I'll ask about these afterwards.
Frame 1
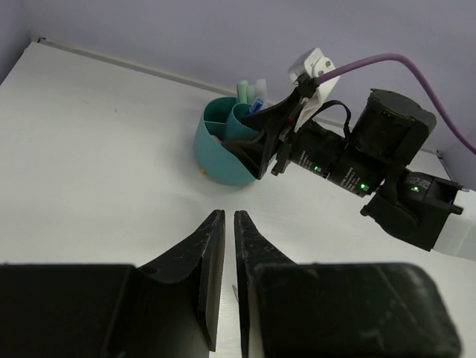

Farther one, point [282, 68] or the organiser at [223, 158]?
Point [282, 68].
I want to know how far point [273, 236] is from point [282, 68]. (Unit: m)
Around 0.413 m.
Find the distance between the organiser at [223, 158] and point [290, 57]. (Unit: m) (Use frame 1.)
Around 0.352 m.
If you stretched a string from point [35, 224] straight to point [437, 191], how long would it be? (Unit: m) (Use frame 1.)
Around 0.490 m.
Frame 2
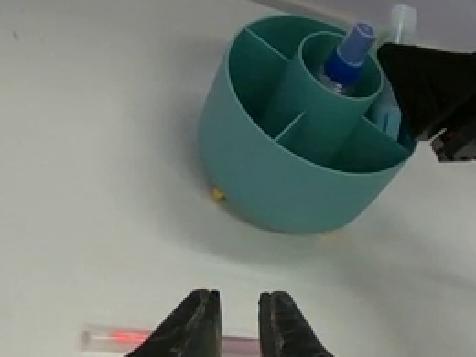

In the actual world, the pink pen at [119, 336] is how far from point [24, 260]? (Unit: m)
Around 0.077 m.
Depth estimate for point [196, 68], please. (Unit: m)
Around 0.611 m.
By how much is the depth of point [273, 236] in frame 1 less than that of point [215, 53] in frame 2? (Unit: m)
0.122 m.
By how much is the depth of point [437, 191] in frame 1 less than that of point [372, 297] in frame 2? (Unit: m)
0.215 m.
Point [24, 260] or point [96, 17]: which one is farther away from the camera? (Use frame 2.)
Point [96, 17].
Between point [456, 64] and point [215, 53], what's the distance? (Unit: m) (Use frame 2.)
Around 0.250 m.
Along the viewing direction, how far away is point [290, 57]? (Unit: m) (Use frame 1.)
Around 0.669 m.
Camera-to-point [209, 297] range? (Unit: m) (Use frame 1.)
Around 0.089 m.
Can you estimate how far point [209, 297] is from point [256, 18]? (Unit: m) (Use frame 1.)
Around 0.632 m.
